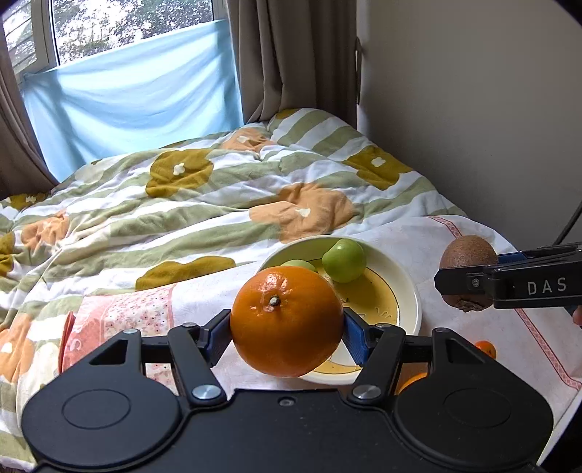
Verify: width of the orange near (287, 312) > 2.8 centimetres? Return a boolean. True
